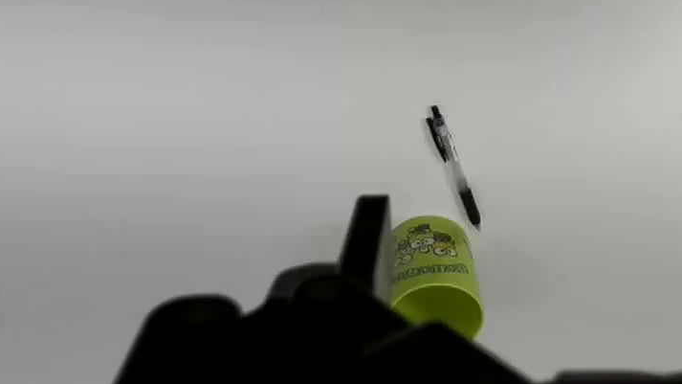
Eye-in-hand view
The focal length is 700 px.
Question: Roughly how far is the spot at [621, 169] from the pen near [451, 164] in the actual scene, in centimeters? Digits only.
Answer: 16.2

Question: Say how far the mug near [435, 259] is from the spot at [576, 328]. Answer in centimeters. Digits only.
Answer: 24.0

Question: please estimate depth for the mug near [435, 259]
Answer in centimeters. Digits only.
Answer: 60.7

